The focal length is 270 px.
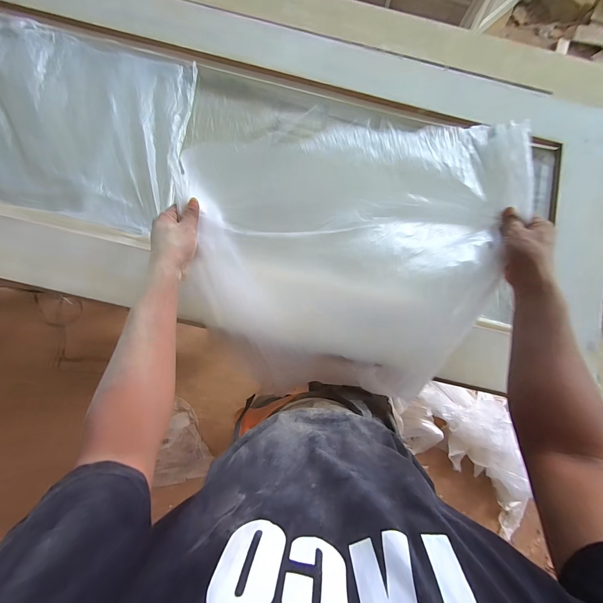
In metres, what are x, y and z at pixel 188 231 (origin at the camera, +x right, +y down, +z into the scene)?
(-0.164, -0.101, 0.397)

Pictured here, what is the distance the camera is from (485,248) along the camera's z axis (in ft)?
1.37

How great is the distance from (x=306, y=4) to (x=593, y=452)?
101.9 centimetres

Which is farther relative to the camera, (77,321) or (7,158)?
(77,321)

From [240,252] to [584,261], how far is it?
67.9 centimetres

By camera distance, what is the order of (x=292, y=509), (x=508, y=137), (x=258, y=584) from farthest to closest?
(x=508, y=137) > (x=292, y=509) > (x=258, y=584)

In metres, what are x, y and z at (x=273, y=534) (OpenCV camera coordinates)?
(-0.022, 0.184, 0.216)

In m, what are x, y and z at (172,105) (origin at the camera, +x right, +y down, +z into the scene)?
(-0.265, -0.405, 0.565)

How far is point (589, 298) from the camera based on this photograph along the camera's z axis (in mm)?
550

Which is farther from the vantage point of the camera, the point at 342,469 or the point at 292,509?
the point at 342,469

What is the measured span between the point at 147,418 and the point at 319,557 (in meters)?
0.24

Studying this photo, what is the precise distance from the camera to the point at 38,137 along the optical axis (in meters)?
0.53

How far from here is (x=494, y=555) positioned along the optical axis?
19.6 cm

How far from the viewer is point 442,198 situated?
1.310 feet

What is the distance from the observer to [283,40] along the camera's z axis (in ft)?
1.88

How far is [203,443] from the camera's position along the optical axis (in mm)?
1326

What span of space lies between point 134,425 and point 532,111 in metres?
1.03

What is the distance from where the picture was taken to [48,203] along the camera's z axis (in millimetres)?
514

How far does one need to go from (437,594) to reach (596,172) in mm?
799

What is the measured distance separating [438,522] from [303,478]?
0.467 ft

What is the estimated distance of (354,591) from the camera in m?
0.19

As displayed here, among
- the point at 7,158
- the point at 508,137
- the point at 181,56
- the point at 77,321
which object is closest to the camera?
the point at 508,137

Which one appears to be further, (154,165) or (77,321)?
(77,321)
